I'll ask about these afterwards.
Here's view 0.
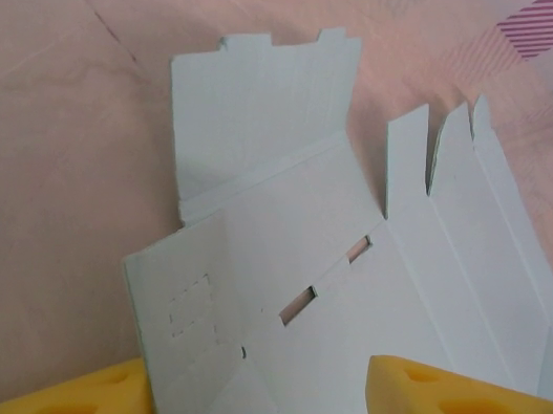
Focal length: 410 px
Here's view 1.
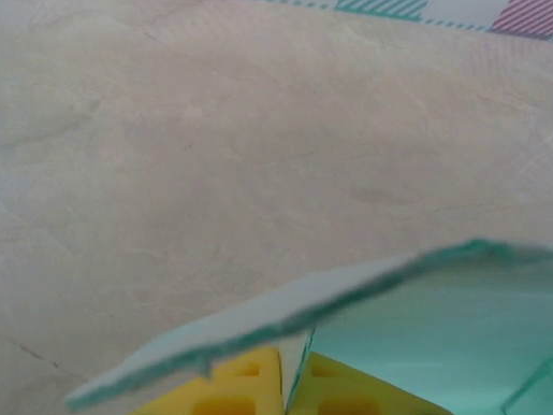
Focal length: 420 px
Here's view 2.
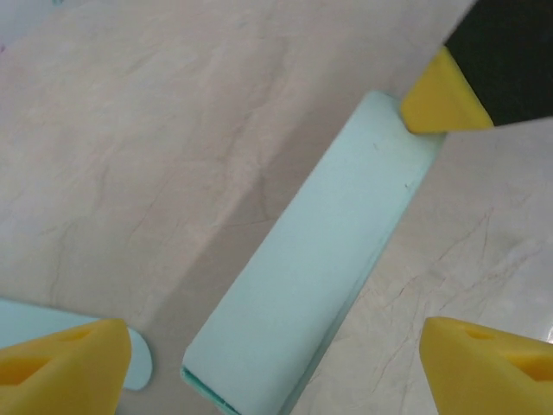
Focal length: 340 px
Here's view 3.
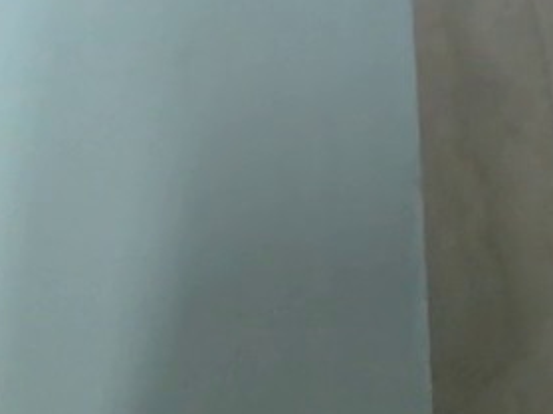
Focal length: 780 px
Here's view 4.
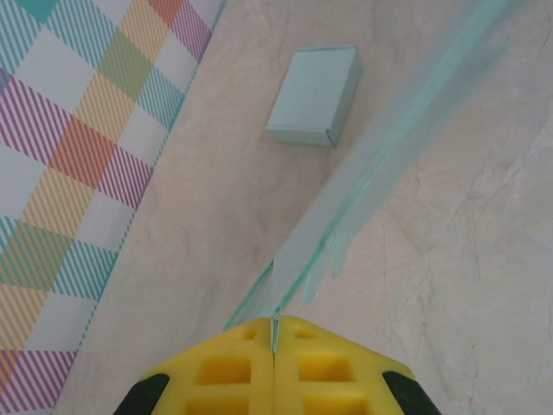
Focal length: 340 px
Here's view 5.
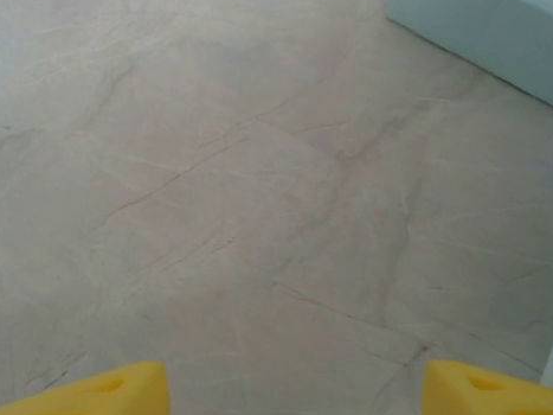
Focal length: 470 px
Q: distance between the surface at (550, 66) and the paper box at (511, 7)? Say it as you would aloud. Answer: Three centimetres.
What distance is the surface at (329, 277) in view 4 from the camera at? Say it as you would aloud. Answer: Forty-three centimetres.
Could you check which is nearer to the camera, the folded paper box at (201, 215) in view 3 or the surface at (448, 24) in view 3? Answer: The folded paper box at (201, 215) in view 3.
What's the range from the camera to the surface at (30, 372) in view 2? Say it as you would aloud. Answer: Seven centimetres.
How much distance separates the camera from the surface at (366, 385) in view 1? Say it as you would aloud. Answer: Seven centimetres.
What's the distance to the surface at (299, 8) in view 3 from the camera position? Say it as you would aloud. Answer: Seven centimetres.
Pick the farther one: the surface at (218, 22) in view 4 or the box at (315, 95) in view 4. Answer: The surface at (218, 22) in view 4.
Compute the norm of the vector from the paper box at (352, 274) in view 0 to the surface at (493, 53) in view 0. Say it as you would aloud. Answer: Thirty-four centimetres.
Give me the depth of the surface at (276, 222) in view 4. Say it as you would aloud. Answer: Fifty centimetres.
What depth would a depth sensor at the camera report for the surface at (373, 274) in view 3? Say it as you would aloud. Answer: Seven centimetres.
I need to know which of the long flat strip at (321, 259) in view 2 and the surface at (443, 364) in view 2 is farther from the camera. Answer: The long flat strip at (321, 259) in view 2.
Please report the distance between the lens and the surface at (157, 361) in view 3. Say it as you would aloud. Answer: Six centimetres.
